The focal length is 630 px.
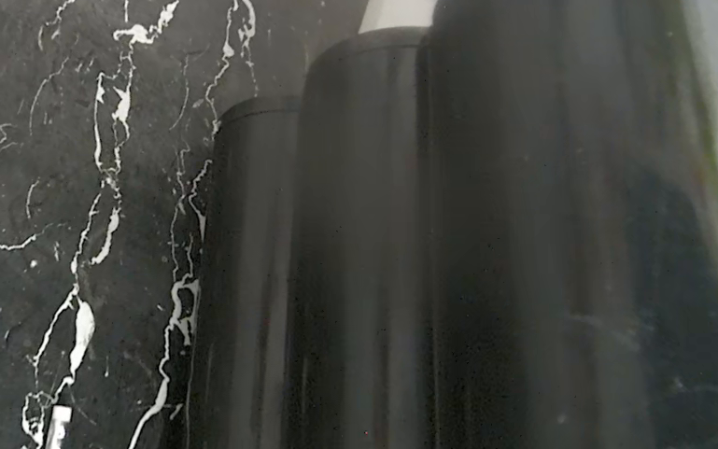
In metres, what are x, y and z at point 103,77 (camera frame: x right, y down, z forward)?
(-0.115, -0.063, 0.267)

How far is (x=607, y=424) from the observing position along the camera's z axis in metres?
0.16

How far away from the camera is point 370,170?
21.7cm

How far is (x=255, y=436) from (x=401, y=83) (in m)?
0.12

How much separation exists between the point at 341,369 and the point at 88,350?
0.347ft

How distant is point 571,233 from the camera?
0.17m

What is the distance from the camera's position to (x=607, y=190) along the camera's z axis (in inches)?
6.86

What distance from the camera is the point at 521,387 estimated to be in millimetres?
168

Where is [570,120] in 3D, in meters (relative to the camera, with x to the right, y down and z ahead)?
(0.047, -0.024, 0.181)

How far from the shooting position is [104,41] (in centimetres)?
27.1

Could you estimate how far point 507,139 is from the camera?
0.19 meters

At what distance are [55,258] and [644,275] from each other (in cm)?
18.8

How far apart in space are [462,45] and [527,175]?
0.148 ft

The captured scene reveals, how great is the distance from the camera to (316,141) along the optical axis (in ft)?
0.77

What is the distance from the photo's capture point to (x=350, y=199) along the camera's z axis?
0.22 meters

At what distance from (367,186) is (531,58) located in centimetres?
5.7

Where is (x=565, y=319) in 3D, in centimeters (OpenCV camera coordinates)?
(4.2, 2.0, 16.8)

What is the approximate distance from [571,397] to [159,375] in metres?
0.16
